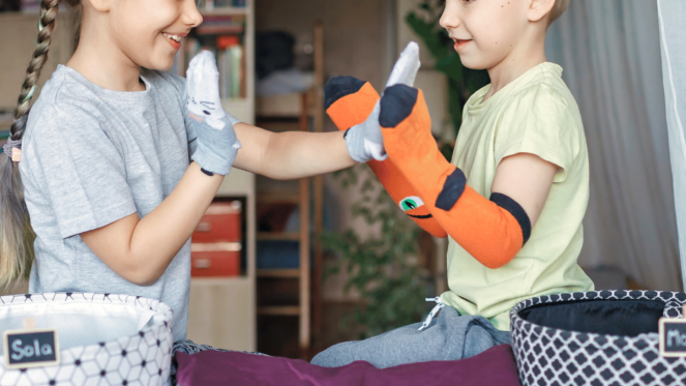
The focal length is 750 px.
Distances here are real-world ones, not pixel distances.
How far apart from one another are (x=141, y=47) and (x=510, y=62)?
0.47 m

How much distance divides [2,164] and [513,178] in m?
0.66

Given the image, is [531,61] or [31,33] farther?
[31,33]

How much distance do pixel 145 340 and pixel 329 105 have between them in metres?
0.45

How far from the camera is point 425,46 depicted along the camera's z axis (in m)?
3.05

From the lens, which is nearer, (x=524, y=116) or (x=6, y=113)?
(x=524, y=116)

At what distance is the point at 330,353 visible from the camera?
3.01 ft

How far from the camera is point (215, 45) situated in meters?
3.47

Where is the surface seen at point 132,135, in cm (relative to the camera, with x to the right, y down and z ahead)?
(-27, -7, 96)

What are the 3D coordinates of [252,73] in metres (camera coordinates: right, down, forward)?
(-0.41, -0.53, 3.36)

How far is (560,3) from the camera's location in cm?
97

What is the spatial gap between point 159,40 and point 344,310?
373cm

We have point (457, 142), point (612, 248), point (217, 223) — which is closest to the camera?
point (457, 142)

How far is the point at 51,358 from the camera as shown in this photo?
61 cm

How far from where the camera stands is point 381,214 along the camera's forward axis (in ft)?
10.5

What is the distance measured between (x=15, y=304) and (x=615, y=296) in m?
0.66

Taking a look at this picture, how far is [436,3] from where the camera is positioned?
3306 millimetres

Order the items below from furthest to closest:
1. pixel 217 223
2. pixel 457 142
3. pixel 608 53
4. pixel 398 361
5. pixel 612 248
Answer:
pixel 217 223, pixel 612 248, pixel 608 53, pixel 457 142, pixel 398 361

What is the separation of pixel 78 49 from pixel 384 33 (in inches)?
147

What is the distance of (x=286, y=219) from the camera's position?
12.8 ft

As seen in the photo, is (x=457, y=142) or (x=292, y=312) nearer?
(x=457, y=142)

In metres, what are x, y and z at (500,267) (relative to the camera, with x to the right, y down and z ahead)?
(0.19, 0.09, 0.91)

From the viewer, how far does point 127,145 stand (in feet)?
3.09
